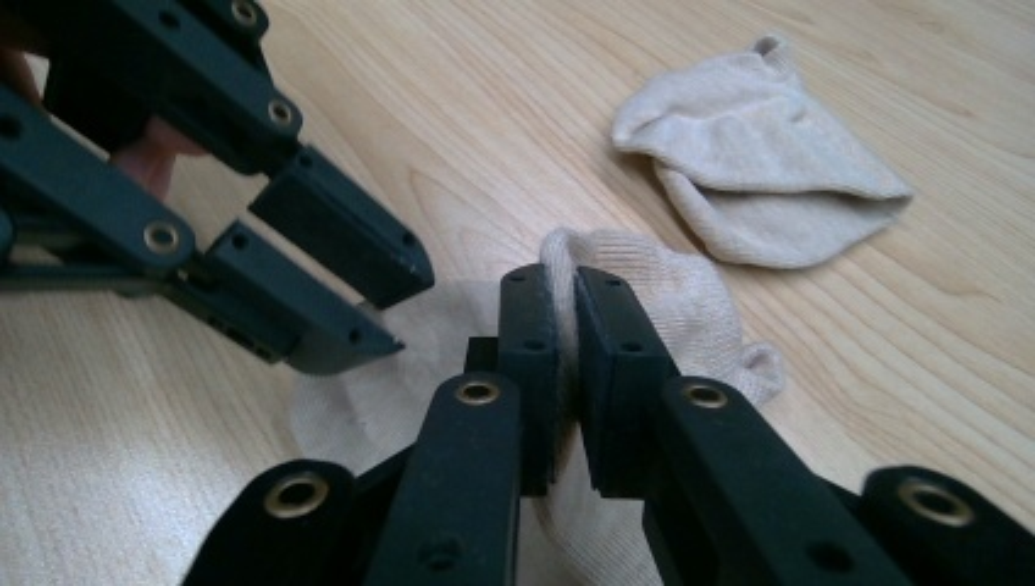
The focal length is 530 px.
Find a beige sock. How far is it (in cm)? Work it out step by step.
Position in the image: (782, 189)
Opposite edges: (683, 72), (833, 252)
Size in pixels = sqrt((833 - 683)^2 + (252 - 72)^2) = 234 px
Physical size ≈ 8.3 cm
Depth = focal length * physical size / size in pixels = 530 * 8.3 / 234 = 18.8 cm
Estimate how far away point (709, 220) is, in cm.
16.8
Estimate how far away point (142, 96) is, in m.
0.10
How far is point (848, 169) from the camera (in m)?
0.18
